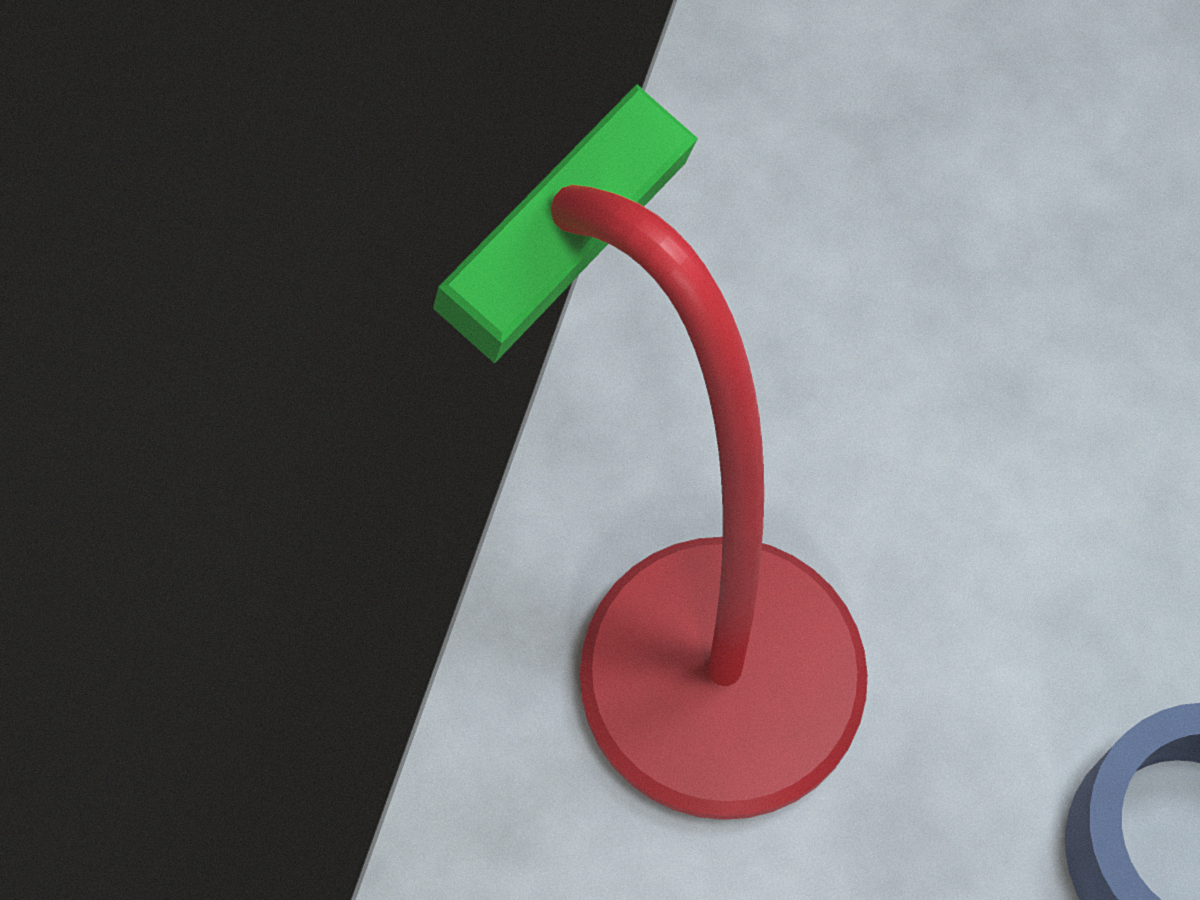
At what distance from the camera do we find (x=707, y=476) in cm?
100.2

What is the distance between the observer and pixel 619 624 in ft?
3.144

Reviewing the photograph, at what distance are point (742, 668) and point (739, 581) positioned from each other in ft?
0.413

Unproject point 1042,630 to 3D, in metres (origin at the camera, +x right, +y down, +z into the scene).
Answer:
(0.191, 0.078, 0.978)

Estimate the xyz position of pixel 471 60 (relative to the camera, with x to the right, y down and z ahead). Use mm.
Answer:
(-117, -354, 2063)

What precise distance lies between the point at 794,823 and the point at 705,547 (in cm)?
12.2

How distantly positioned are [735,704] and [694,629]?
36mm

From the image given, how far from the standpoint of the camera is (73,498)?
1909 mm

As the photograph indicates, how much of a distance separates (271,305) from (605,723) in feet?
3.600

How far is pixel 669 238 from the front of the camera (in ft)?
2.120

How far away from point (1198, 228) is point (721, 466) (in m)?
0.405

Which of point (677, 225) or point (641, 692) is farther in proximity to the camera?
point (677, 225)

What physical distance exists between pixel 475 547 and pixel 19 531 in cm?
38.2

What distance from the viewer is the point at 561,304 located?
1978 millimetres

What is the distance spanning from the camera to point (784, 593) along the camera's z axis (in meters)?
0.964

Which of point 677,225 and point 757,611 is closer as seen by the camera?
point 757,611

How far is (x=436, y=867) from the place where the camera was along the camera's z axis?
939mm

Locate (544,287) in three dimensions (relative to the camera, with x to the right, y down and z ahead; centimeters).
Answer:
(-1.6, -4.8, 66.9)

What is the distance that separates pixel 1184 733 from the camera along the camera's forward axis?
0.914 m

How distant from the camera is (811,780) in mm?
938
